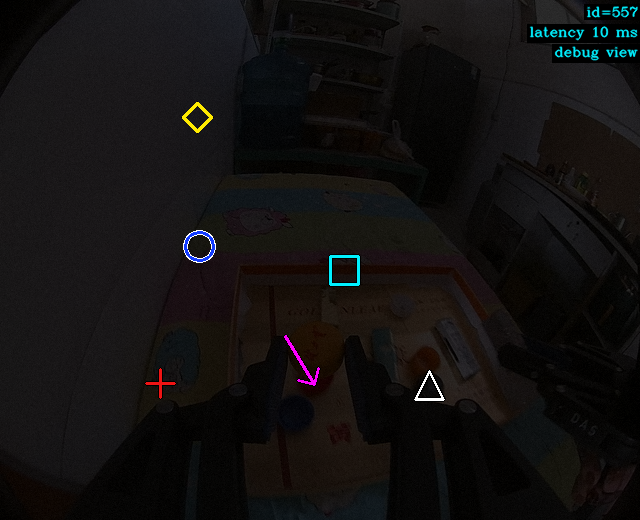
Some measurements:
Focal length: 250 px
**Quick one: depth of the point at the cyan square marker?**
Roughly 29.7cm.

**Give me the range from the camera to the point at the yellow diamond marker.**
Somewhere near 33.0cm.

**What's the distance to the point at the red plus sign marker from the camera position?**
I'd say 17.9cm.

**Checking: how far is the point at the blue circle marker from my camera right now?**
Around 34.6cm.

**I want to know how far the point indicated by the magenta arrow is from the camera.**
Close to 19.3cm.

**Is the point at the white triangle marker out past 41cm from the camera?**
No.

